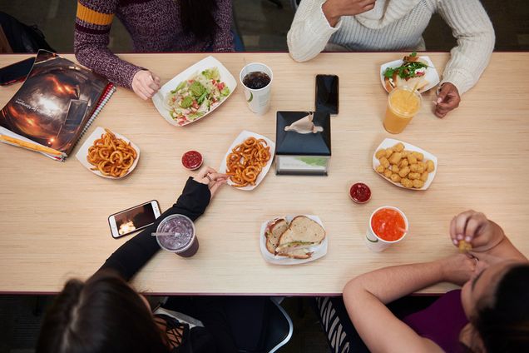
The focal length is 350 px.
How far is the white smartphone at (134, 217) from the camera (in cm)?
139.9
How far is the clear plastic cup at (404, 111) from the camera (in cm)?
144.9
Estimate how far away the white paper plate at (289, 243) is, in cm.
128.7
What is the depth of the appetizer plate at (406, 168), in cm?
143.8
